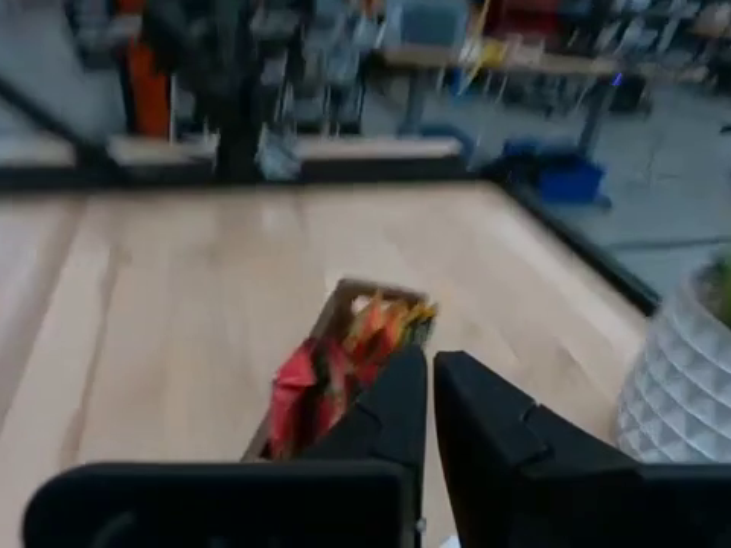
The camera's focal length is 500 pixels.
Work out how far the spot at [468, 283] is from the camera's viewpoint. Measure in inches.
19.8 in
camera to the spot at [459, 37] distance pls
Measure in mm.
2095 mm
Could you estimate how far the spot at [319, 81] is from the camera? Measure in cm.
205.4 cm
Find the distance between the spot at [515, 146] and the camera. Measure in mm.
2940 mm
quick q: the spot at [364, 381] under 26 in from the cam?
yes
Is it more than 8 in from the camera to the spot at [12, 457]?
yes
